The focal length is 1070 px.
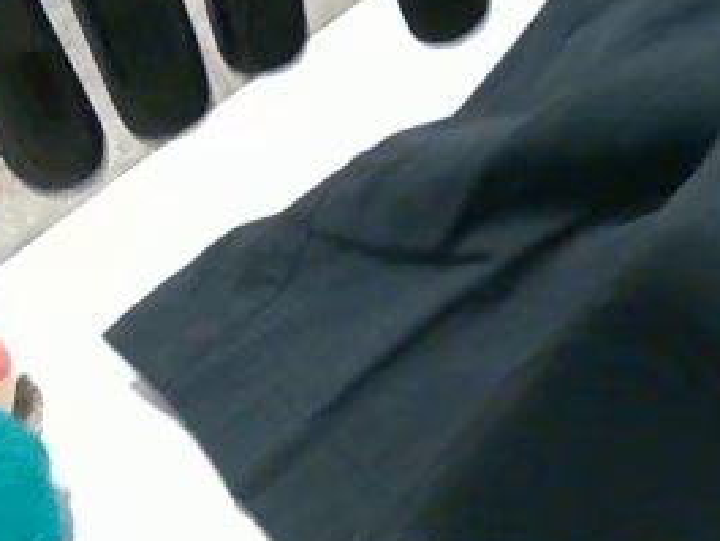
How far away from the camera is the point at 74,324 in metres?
0.519

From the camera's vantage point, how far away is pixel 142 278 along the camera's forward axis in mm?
516

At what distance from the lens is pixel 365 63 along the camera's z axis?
61.2 centimetres

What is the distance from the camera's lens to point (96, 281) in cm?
55.6

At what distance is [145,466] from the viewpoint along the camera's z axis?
36.9 centimetres

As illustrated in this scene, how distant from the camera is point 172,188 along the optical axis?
619 millimetres

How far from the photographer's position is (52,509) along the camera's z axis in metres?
0.344

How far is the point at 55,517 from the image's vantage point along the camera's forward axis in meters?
0.345

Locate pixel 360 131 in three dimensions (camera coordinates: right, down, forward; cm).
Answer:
(0.0, -6.7, 51.9)

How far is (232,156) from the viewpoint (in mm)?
605

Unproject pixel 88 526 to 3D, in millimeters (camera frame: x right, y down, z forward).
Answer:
(-90, 85, 357)
